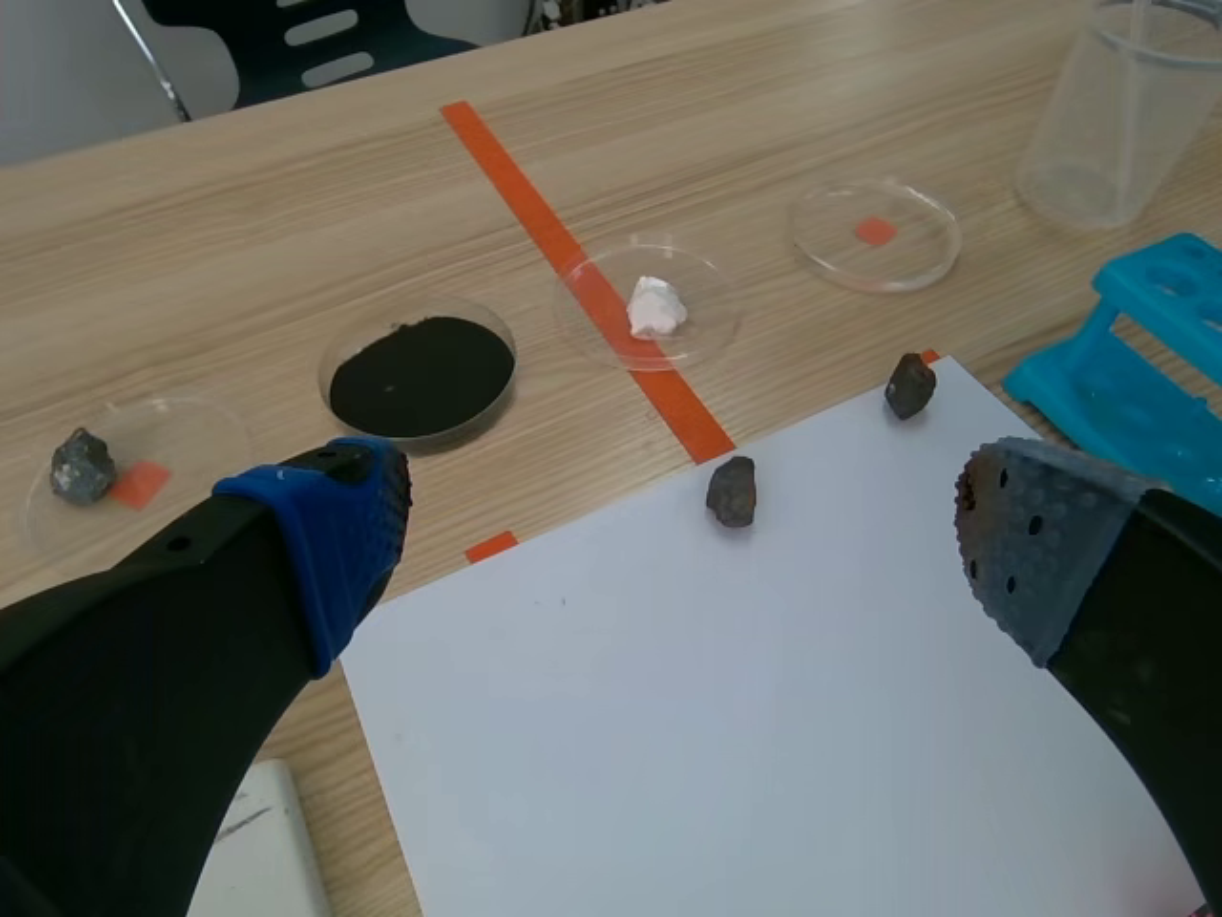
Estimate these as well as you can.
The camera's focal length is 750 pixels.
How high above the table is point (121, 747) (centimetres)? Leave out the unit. 18.9
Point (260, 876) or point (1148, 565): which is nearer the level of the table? point (260, 876)
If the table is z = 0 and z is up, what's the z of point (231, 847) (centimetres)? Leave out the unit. 1.5
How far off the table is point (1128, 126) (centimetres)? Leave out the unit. 6.1
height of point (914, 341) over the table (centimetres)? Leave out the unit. 0.0
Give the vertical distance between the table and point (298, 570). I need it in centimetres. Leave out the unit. 17.7
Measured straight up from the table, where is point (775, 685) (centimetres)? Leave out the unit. 0.0
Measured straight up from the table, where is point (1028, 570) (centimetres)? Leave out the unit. 17.2
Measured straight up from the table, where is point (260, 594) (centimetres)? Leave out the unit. 18.1
